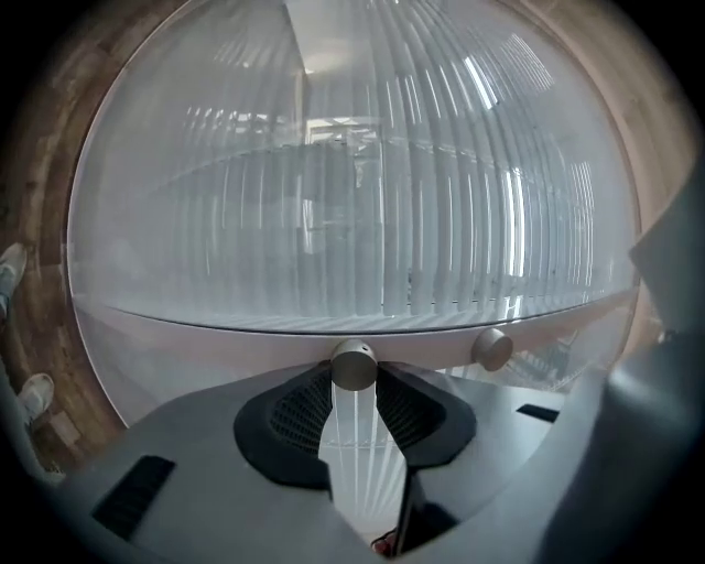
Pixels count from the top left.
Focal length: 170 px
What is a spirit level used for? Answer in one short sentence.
A spirit level is used to check whether a surface is perfectly horizontal or vertical.
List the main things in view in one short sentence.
In view are a gripper with black fingers, two round knobs, a shiny pale surface with vertical streaks, a wooden floor and someone's shoes.
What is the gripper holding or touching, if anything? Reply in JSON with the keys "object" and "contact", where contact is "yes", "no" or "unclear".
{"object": "round metallic knob at the fingertips", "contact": "unclear"}
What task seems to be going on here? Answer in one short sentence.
The gripper seems to be reaching for or working a round knob on a pale panel.
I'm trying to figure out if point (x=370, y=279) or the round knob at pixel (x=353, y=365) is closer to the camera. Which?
round knob at pixel (x=353, y=365)
